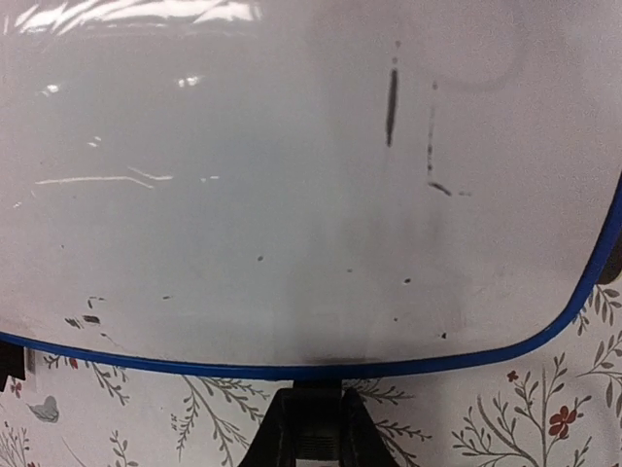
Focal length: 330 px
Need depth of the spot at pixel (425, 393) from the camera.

About 0.095 m

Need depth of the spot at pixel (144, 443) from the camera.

About 0.101 m

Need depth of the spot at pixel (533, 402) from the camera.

About 0.088 m

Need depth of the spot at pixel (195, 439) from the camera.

About 0.100 m

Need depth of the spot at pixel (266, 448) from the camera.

About 0.068 m

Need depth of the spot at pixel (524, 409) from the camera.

About 0.088 m

